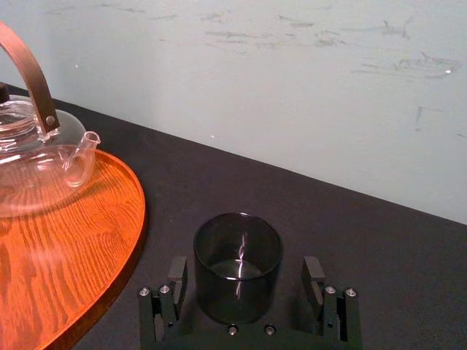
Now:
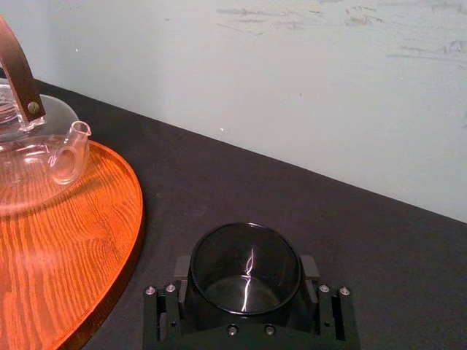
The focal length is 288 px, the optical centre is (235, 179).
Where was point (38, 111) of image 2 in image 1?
[54, 124]
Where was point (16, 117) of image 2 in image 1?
[34, 129]
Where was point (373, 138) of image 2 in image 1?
[344, 141]
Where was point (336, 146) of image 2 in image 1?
[313, 149]
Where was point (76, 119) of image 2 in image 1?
[83, 129]
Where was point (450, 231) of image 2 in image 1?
[410, 219]
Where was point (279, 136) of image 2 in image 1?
[263, 141]
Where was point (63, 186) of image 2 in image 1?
[74, 188]
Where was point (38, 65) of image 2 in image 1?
hidden
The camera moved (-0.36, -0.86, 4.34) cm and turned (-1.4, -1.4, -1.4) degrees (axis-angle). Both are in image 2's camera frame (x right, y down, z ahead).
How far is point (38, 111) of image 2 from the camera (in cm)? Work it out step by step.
Same point in image 1: (54, 124)
Lens distortion: small
With the camera's turn undone = (54, 124) rotated by (1.4, 1.4, 1.4) degrees = (64, 113)
Parallax in x = 64 - 38 = 26 px
Pixels from centre = 64 - 235 = -171 px
Depth = (focal length · move right - pixels from centre · move ahead) / parallax = (288 · (-0.36) - (-171) · 4.34) / 26 = (-103.68 - (-742.14)) / 26 = 638.46 / 26 = 24.6 cm
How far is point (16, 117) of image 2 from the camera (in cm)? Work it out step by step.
Same point in image 1: (34, 129)
Lens distortion: small
With the camera's turn undone = (34, 129) rotated by (1.4, 1.4, 1.4) degrees = (45, 118)
Parallax in x = 45 - 16 = 29 px
Pixels from centre = 45 - 235 = -190 px
Depth = (focal length · move right - pixels from centre · move ahead) / parallax = (288 · (-0.36) - (-190) · 4.34) / 29 = (-103.68 - (-824.6)) / 29 = 720.92 / 29 = 24.9 cm
